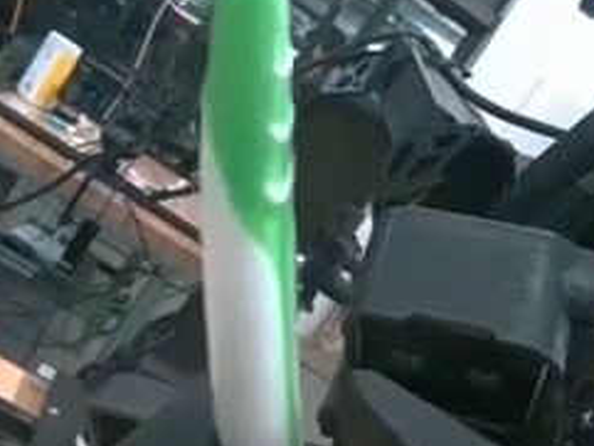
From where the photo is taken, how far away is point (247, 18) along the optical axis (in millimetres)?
74

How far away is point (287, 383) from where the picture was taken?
84mm

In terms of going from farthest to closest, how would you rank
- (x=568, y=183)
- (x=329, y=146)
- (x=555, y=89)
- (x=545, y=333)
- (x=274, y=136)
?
(x=555, y=89), (x=329, y=146), (x=568, y=183), (x=545, y=333), (x=274, y=136)

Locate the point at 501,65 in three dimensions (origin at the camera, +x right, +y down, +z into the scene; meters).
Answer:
(1.141, -0.889, 4.702)

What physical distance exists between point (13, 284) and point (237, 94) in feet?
9.03

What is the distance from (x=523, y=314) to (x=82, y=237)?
9.882 ft

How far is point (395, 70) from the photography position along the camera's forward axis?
48.3 cm

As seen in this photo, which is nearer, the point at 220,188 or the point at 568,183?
the point at 220,188

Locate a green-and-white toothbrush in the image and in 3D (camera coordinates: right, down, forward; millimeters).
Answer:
[252,277], at (-5, 5, 80)

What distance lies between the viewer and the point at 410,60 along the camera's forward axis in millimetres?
476

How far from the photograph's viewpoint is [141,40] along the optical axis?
439.4cm

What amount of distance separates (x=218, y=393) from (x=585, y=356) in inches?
4.92

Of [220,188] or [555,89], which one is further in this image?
[555,89]

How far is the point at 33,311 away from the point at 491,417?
2519mm

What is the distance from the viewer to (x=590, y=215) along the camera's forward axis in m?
0.23

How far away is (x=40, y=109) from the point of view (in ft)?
7.21

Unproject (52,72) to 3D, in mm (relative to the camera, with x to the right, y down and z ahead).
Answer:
(-712, -436, 2282)

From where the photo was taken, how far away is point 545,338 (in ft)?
0.57
